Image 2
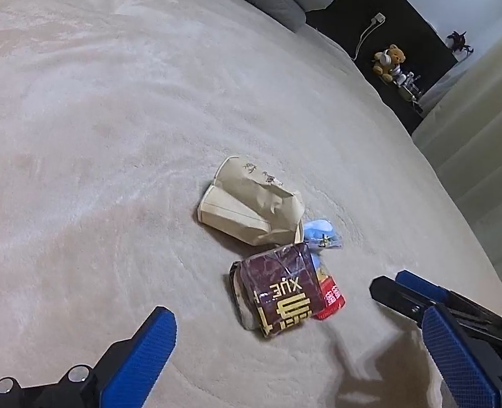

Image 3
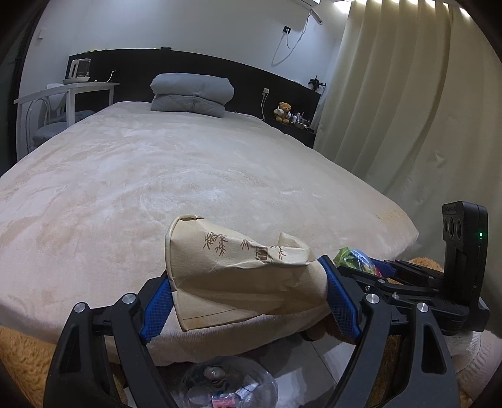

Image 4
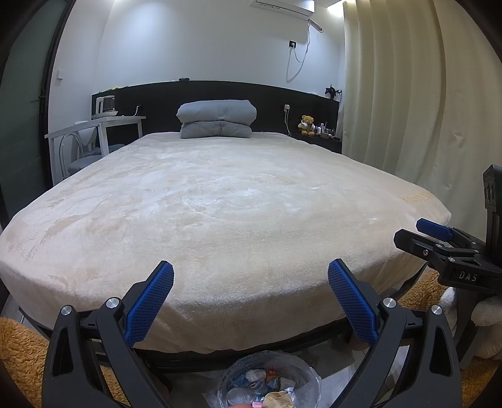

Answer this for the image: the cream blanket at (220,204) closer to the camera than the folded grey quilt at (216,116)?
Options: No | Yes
Yes
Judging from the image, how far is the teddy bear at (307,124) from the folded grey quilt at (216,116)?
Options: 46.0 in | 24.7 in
46.0 in
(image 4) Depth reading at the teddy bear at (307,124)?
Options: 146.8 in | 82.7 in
82.7 in
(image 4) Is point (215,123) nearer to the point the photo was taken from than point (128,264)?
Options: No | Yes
No
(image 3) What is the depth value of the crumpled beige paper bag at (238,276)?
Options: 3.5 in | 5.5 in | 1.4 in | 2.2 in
3.5 in
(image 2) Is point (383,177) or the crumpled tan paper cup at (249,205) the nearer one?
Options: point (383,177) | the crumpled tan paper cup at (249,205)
the crumpled tan paper cup at (249,205)
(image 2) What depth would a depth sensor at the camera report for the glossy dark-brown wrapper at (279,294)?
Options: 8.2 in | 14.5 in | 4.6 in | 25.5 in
8.2 in
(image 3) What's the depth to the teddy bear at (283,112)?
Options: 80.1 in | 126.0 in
80.1 in
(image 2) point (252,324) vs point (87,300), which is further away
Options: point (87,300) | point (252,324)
point (252,324)
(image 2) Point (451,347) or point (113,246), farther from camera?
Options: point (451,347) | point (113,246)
point (113,246)
